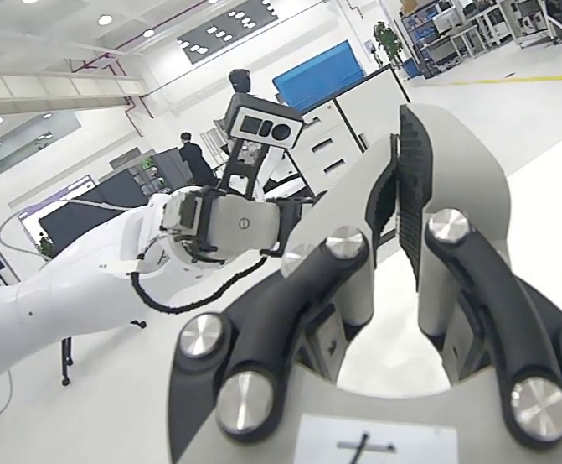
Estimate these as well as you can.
Could you work out the distance between the spot at pixel x=528, y=132 and the spot at pixel x=29, y=14? Measure in m.
5.41 meters.
Say the depth of the spot at pixel x=461, y=41. Measure in m.
5.32 meters.
distance camera the spot at pixel x=52, y=56
Measure in m.
5.59 meters.
Distance of the spot at pixel x=29, y=14 from the lens? Measure in m.
4.67 meters.
Let me know the depth of the spot at pixel x=156, y=86. Measure in m.
6.18 meters.
I'd like to know the distance between the spot at pixel x=156, y=86 and the spot at pixel x=52, y=56. Measure in m.
1.34 meters.
Estimate depth: the spot at pixel x=528, y=132. Measure in m.
2.24 meters.
How far back from the lens is the spot at pixel x=12, y=138? Measure in m.
6.30 meters.
